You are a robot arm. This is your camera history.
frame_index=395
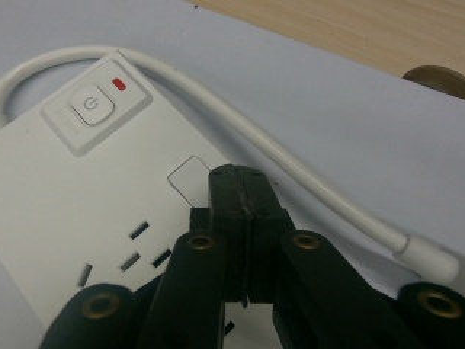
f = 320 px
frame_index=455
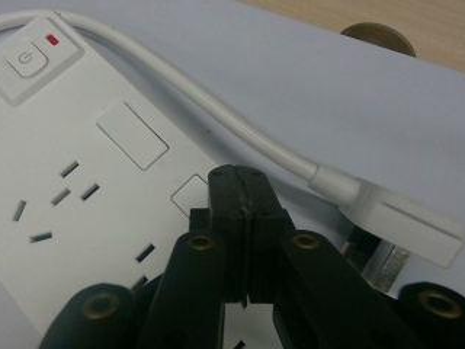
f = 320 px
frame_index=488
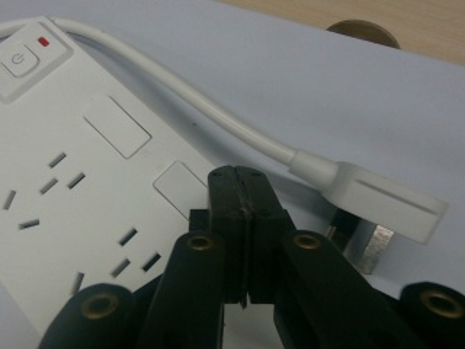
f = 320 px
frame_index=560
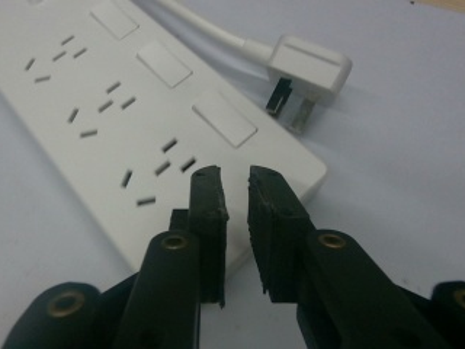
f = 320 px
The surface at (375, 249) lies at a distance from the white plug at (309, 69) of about 8.3 centimetres.
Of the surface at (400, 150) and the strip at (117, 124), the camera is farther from the surface at (400, 150).
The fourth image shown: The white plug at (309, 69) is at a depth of 14.0 centimetres.
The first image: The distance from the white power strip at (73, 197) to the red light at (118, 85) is 4.9 centimetres.
